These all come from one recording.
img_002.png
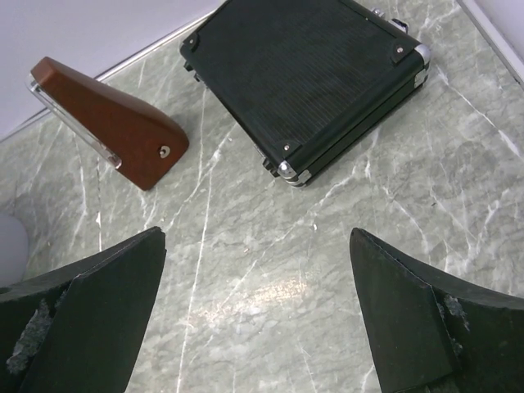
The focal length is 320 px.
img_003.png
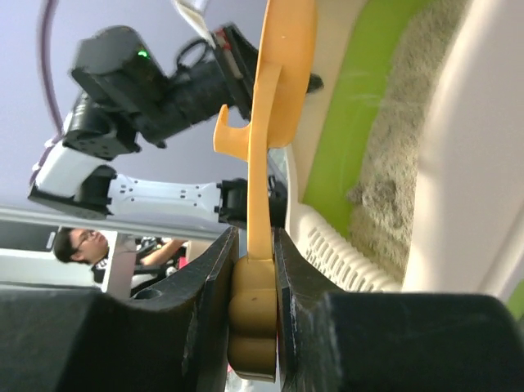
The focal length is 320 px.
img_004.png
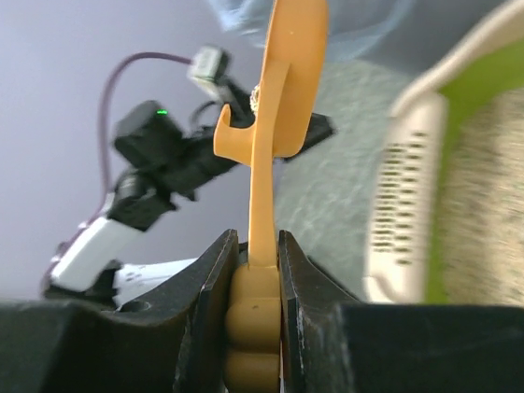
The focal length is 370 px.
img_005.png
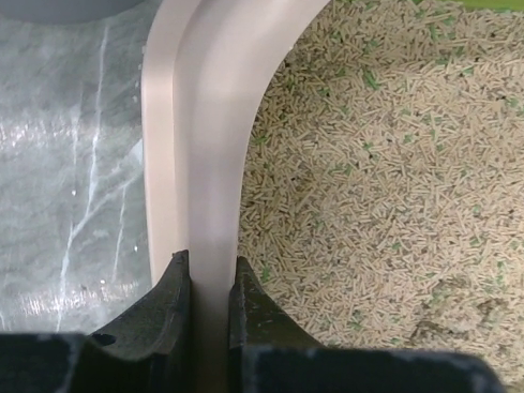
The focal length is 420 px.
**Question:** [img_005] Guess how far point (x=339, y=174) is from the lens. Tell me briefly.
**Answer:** Point (x=339, y=174) sits about 25.4 cm away.

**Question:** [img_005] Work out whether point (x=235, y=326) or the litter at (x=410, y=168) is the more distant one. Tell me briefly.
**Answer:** It would be the litter at (x=410, y=168).

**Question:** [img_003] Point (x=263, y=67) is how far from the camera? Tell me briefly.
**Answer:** The depth is 17.2 cm.

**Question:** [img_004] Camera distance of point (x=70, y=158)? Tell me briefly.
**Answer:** Somewhere near 79.0 cm.

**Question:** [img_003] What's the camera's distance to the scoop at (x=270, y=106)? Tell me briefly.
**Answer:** I'd say 16.7 cm.

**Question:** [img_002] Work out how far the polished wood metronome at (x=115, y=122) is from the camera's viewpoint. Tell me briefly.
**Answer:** It's about 40.6 cm away.

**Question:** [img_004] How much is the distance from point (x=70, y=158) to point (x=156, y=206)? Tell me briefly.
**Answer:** Just about 44.4 cm.

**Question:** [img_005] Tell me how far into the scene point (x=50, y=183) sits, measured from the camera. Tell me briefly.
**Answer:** About 24.4 cm from the camera.

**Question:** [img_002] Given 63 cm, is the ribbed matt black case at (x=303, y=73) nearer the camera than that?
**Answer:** yes

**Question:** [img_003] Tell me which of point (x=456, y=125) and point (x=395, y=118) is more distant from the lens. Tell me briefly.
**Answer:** Point (x=395, y=118) lies farther out.

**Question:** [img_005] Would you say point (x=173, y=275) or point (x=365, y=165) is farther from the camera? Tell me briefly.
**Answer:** Point (x=365, y=165) is the more distant one.

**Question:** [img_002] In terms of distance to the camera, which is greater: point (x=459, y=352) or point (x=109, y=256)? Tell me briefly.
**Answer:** Point (x=109, y=256) is the farther one.

